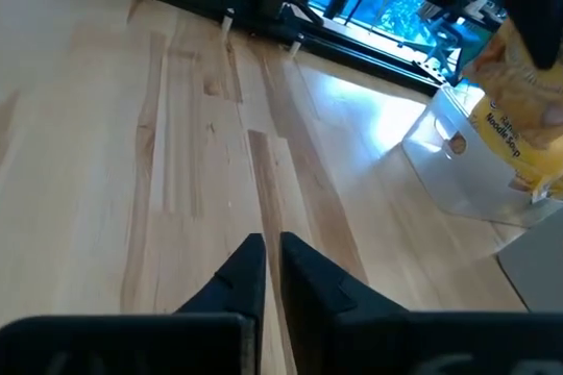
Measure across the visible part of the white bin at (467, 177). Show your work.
True size ≈ 18.5 cm
Edges: (418, 119), (521, 225)
Size in the image = √((521 - 418)² + (225 - 119)²) = 148 px
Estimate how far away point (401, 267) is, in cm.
29.7
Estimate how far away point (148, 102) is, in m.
0.30
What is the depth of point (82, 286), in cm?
18.6
